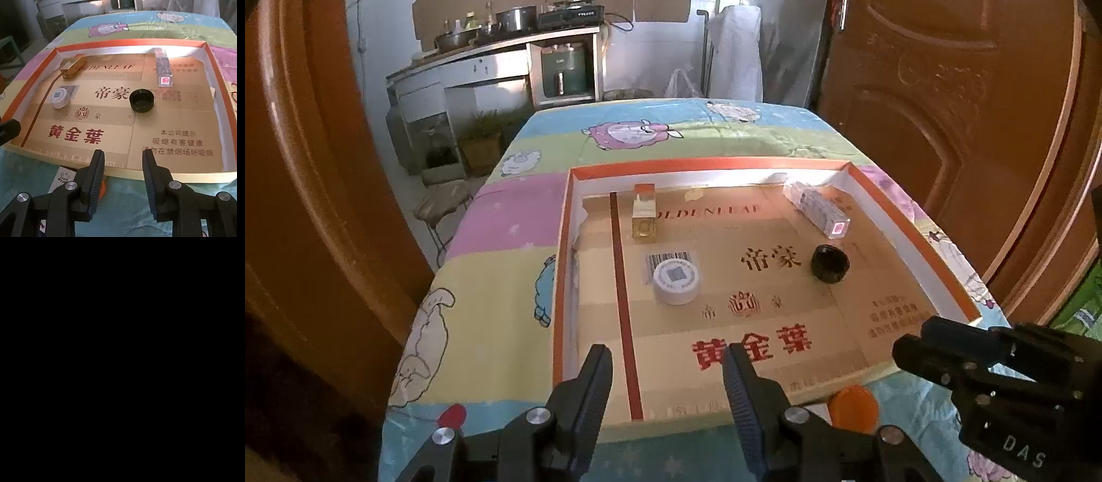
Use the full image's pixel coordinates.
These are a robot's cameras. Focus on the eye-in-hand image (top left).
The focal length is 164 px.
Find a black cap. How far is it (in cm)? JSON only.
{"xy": [141, 99], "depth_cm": 20.6}
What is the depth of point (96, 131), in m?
0.194
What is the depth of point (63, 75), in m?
0.266
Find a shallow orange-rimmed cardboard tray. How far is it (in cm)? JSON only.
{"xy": [223, 79], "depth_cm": 17.8}
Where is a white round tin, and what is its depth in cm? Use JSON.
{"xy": [59, 97], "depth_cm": 22.0}
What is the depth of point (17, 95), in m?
0.220
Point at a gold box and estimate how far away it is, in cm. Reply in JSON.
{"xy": [72, 66], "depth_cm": 26.2}
